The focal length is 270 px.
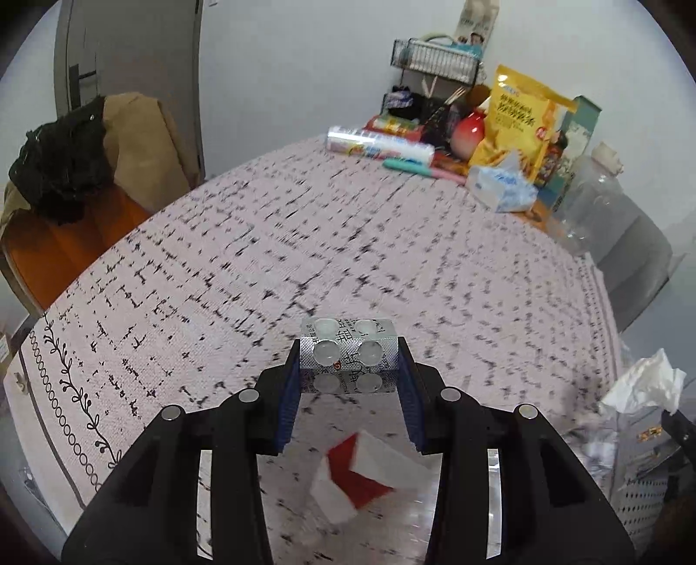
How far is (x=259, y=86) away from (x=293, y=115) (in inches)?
10.44

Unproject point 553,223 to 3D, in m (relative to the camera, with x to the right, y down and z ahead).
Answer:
(0.396, -0.105, 0.395)

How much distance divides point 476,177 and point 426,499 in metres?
0.473

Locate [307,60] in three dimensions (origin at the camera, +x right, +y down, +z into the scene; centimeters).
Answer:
(-16.3, -89.5, 81.8)

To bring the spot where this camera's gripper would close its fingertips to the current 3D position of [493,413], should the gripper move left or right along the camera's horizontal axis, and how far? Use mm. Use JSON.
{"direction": "right", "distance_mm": 46}

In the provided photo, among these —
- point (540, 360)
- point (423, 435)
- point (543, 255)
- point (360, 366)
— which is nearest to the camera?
point (423, 435)

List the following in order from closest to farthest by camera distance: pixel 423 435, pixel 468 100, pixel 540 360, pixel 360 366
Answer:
pixel 423 435
pixel 360 366
pixel 540 360
pixel 468 100

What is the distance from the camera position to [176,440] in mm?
51

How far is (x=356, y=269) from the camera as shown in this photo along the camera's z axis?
0.263 meters

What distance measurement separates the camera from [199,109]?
1235 mm

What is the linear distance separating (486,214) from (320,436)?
1.336 ft

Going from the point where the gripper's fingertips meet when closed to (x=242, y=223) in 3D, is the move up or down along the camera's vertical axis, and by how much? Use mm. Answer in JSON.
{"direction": "up", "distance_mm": 99}

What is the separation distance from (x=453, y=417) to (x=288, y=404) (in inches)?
2.04

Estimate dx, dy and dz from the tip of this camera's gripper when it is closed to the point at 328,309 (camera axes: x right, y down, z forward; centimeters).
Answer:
(-1.6, -0.9, 9.5)

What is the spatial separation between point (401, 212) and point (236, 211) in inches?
8.44

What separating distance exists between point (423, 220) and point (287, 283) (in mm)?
208

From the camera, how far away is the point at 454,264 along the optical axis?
0.293 meters

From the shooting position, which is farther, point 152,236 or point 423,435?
point 152,236

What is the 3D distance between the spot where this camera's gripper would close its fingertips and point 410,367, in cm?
4.3

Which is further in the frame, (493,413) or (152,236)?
(152,236)

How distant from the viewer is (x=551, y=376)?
20.1 centimetres

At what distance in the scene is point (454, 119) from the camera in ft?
1.991

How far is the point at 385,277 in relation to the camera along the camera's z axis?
0.263 metres

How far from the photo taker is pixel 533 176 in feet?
1.713

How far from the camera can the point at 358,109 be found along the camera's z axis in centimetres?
88.4

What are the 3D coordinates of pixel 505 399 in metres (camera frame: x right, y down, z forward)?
(0.136, 0.104, 0.183)

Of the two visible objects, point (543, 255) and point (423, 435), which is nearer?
point (423, 435)
